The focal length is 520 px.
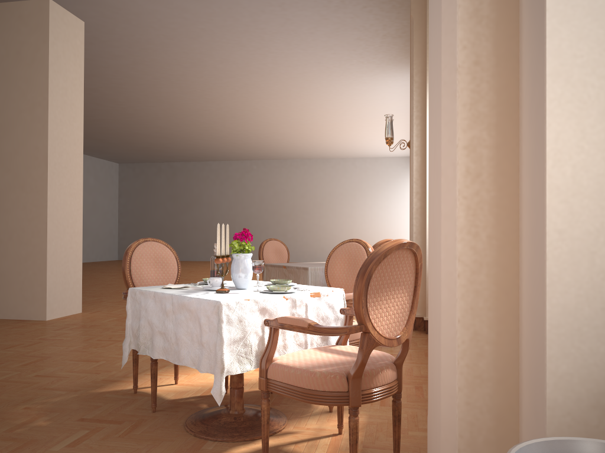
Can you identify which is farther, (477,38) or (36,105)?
(36,105)

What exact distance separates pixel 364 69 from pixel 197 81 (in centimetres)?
328

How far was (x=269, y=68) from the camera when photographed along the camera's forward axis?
9.47 meters

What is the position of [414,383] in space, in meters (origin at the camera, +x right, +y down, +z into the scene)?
(0.72, 0.97, 3.38)

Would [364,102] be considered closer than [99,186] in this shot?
Yes

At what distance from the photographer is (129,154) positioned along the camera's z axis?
19378mm

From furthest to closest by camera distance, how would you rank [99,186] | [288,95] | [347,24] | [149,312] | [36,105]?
1. [99,186]
2. [288,95]
3. [347,24]
4. [36,105]
5. [149,312]

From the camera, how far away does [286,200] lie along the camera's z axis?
20.4 m

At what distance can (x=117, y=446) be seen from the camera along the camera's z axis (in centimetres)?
233

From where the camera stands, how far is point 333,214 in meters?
20.0

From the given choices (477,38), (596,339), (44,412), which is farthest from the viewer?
(44,412)

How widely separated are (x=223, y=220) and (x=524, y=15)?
20.1m

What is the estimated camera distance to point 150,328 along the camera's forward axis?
97.4 inches

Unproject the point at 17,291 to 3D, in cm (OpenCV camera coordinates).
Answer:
(-322, 66, 591)

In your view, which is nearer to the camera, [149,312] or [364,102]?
[149,312]

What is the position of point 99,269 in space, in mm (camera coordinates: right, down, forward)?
(-5942, 1067, 15339)

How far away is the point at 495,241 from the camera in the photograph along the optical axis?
3.42ft

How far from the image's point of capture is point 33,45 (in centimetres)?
591

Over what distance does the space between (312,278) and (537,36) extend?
3782mm

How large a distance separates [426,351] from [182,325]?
8.59ft

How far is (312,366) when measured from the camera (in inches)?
80.2

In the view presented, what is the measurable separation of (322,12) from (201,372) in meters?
6.11

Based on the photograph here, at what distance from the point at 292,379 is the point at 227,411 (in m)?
0.77
